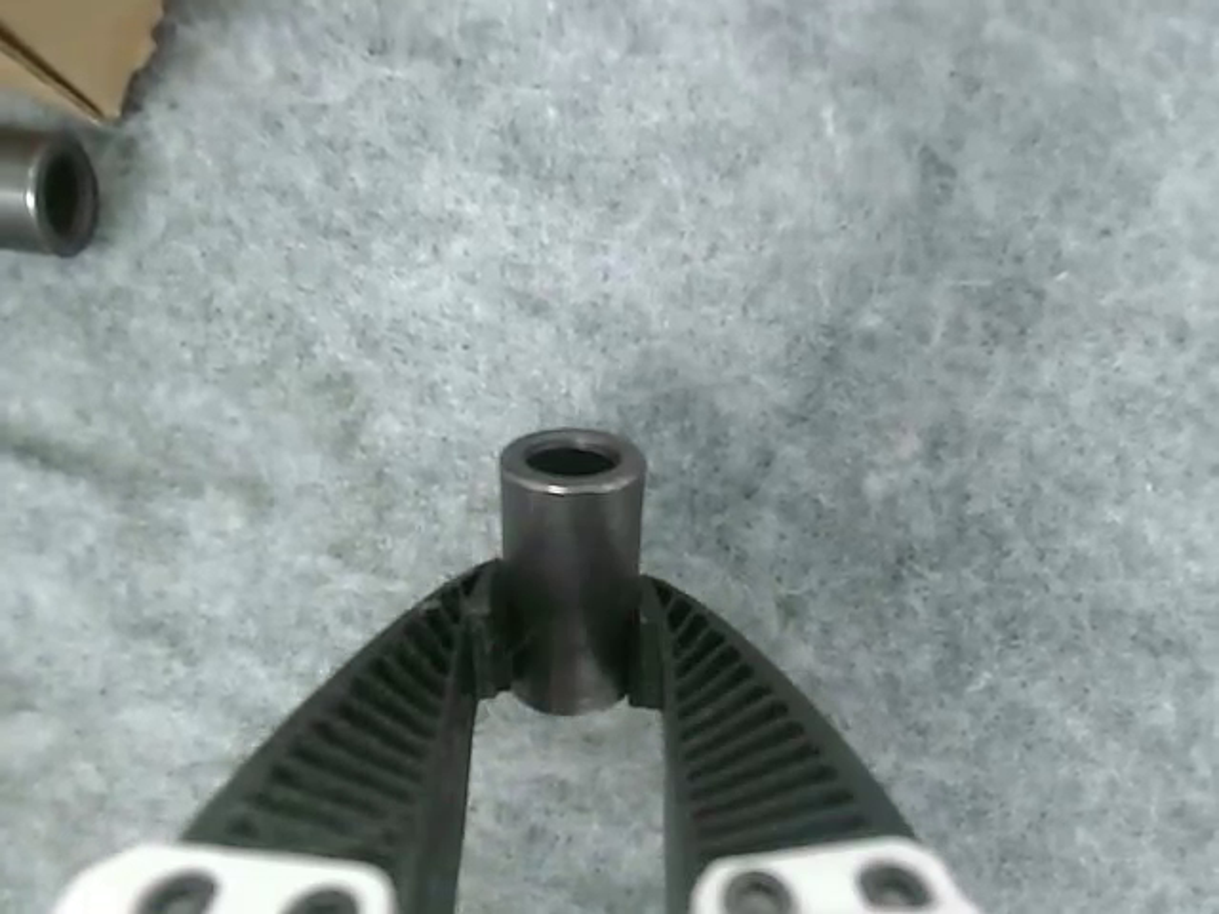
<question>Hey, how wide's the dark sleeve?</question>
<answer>Approximately 1.7 centimetres.</answer>
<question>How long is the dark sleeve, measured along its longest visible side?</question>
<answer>Approximately 4.1 centimetres.</answer>
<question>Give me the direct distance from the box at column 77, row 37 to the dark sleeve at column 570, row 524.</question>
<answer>Approximately 9.6 centimetres.</answer>
